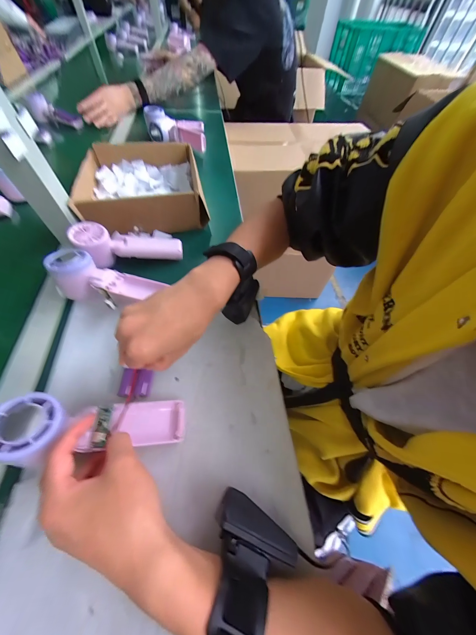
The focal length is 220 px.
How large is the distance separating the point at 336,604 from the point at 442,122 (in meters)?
0.39

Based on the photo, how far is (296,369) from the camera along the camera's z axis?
1.261ft

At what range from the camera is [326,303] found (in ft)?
4.17

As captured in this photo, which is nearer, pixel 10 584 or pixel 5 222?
pixel 10 584

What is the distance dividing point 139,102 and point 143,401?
0.93 meters

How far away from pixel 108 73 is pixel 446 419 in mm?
2237

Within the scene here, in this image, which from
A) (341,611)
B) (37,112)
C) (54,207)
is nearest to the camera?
(341,611)

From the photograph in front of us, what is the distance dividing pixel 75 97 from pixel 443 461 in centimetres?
186.5

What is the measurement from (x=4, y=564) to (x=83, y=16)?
215.4 cm

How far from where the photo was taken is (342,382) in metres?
0.37

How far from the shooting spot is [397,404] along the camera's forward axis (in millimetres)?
232

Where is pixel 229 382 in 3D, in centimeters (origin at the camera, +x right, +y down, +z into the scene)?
(-1.1, 8.1, 27.6)

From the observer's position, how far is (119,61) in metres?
1.12

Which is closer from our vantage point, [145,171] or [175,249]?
[175,249]

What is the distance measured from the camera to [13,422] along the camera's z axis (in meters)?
0.19

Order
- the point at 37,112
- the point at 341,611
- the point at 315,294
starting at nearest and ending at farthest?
the point at 341,611
the point at 37,112
the point at 315,294

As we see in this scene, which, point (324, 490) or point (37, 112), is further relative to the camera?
point (37, 112)

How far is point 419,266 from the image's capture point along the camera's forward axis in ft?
0.69

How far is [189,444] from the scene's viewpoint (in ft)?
0.78

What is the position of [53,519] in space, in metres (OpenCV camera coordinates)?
(-0.126, 0.138, 0.150)

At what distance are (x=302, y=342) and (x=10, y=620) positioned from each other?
0.43 m

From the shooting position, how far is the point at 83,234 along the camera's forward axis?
0.34 m

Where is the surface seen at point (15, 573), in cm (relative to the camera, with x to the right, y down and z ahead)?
(-18.5, 21.3, 18.3)
